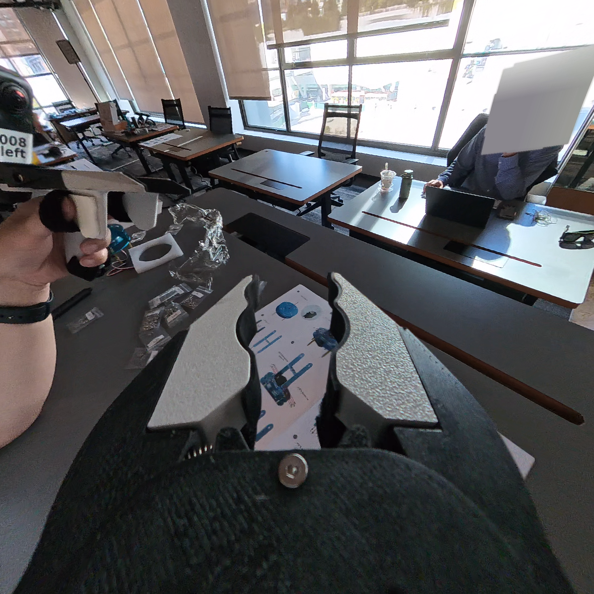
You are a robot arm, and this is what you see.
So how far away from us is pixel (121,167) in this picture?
Pixel (121,167) sits about 495.9 centimeters away.

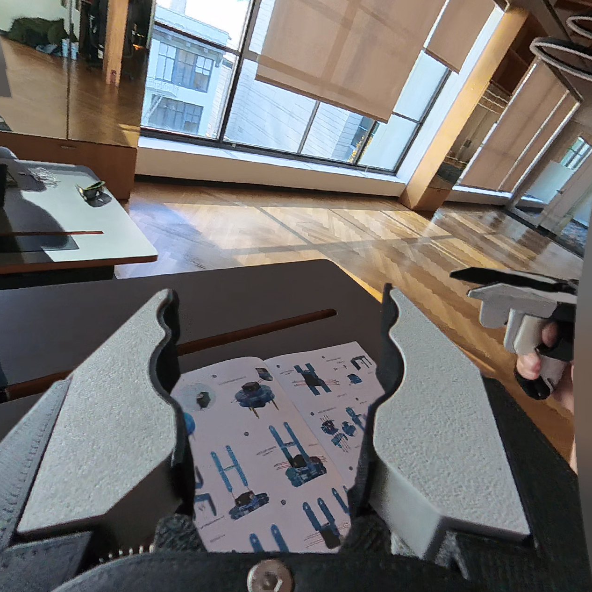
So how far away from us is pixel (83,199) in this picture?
Pixel (83,199) sits about 156.6 centimeters away.

